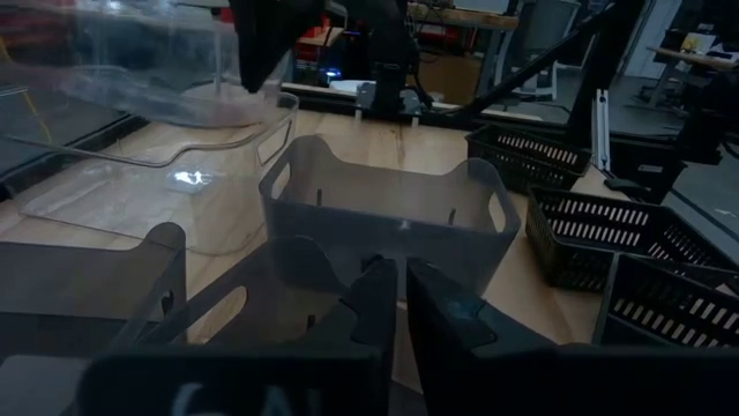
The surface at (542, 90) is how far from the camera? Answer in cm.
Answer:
The camera is 310.5 cm from the surface at (542, 90).
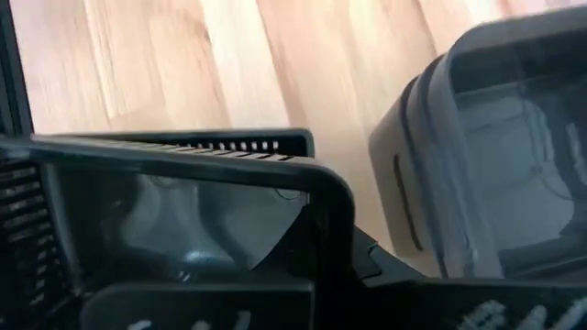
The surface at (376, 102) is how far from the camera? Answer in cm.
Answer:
The camera is 24.1 cm from the surface at (376, 102).
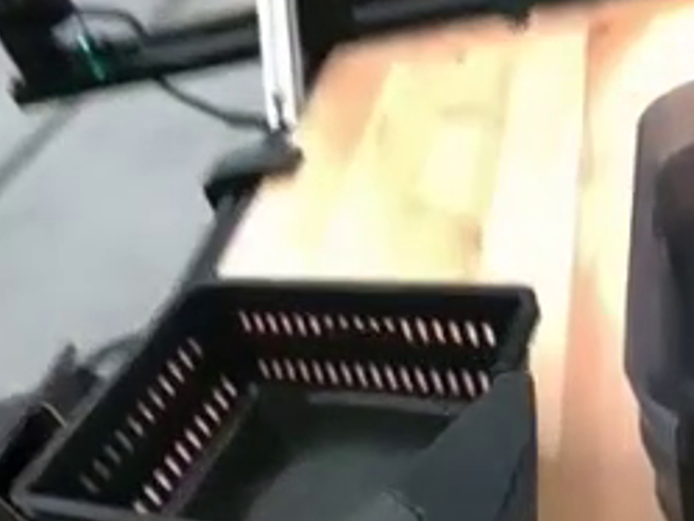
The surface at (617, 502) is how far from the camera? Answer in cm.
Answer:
The camera is 29.9 cm from the surface at (617, 502).
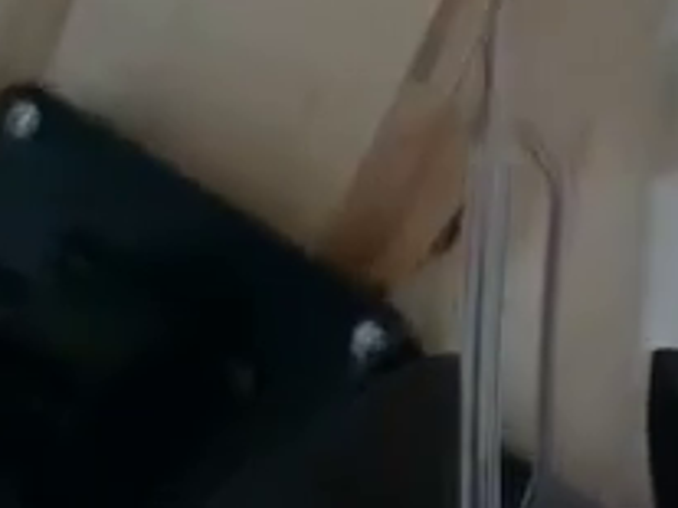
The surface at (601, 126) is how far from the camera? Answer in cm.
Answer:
The camera is 24.0 cm from the surface at (601, 126).
